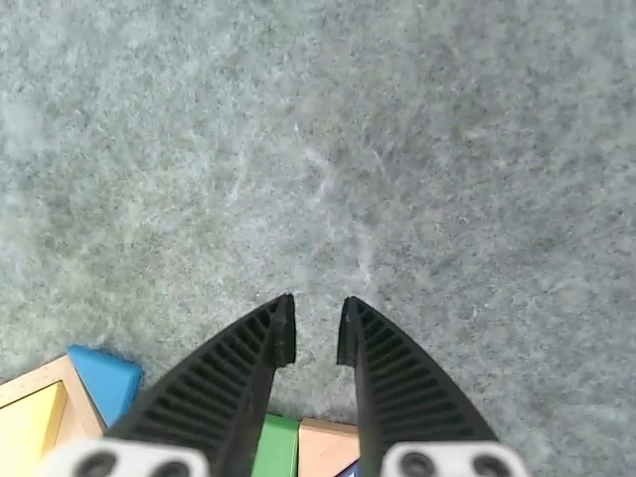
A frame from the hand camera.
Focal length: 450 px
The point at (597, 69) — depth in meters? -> 0.162 m.
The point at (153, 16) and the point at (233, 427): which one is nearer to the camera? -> The point at (233, 427).
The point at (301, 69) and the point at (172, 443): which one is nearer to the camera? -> The point at (172, 443).
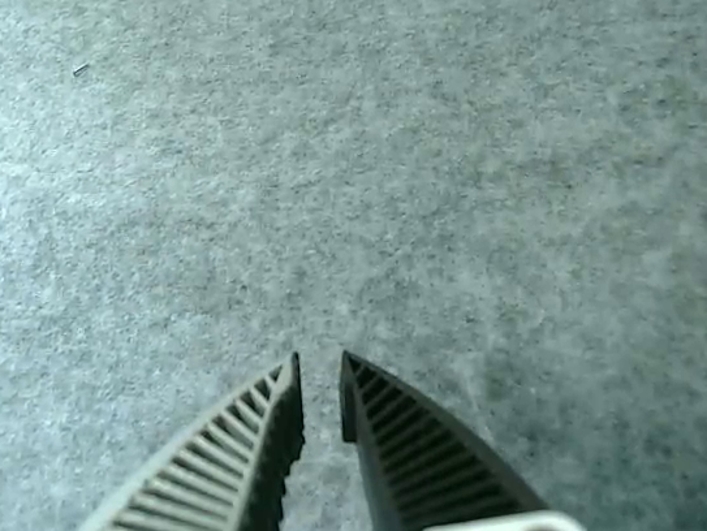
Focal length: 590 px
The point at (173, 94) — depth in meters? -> 0.248 m.
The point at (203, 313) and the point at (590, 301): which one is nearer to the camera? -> The point at (590, 301).
